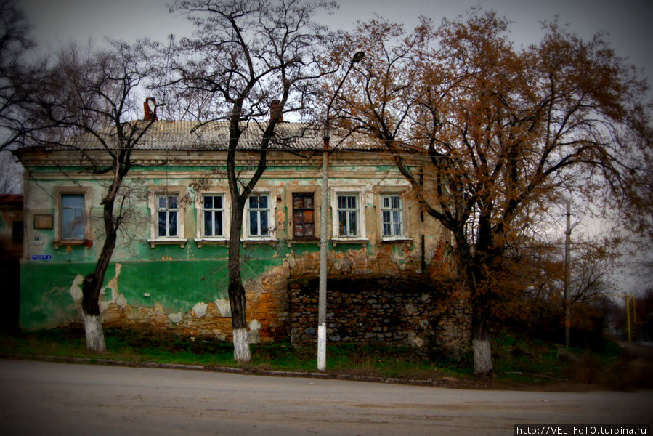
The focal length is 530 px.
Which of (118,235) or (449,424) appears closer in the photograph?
(449,424)

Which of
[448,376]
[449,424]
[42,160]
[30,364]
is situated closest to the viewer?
[449,424]

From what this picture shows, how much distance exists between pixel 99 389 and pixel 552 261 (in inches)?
507

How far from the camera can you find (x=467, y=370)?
17312 millimetres

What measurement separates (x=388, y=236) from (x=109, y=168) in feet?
34.9

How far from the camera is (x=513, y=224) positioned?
15711 millimetres

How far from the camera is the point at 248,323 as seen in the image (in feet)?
65.2

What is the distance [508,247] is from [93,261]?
1454cm

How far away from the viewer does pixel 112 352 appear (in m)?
16.1

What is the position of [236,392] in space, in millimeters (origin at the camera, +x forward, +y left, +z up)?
(11109, 1877, -3641)

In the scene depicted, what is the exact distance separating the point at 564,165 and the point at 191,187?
12716mm

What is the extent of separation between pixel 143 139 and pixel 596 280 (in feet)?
79.6

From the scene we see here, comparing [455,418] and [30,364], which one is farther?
[30,364]

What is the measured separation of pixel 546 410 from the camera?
35.5 feet

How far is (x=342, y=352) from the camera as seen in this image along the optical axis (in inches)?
712

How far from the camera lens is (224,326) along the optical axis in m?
19.7

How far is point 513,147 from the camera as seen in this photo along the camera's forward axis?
617 inches

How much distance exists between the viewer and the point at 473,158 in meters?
15.9

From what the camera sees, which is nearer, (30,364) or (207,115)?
(30,364)

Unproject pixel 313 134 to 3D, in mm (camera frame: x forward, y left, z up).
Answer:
(19453, 477, 3062)

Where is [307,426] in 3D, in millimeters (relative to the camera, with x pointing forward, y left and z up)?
(8523, 302, -3340)

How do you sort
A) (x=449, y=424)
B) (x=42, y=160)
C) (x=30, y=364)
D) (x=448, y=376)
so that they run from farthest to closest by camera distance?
(x=42, y=160) > (x=448, y=376) > (x=30, y=364) > (x=449, y=424)

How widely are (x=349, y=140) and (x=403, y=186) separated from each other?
2.86m
